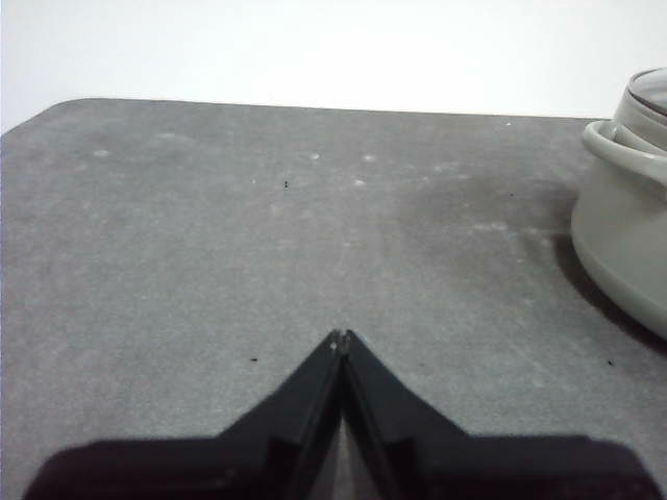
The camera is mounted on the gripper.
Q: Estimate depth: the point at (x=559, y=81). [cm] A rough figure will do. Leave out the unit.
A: 71
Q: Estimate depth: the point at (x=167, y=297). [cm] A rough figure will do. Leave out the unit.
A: 33
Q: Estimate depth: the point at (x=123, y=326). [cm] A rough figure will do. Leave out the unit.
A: 30
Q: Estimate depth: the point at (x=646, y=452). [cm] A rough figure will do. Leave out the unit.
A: 24
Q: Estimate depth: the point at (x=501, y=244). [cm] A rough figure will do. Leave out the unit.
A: 41
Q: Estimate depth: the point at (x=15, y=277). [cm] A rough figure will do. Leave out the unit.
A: 33
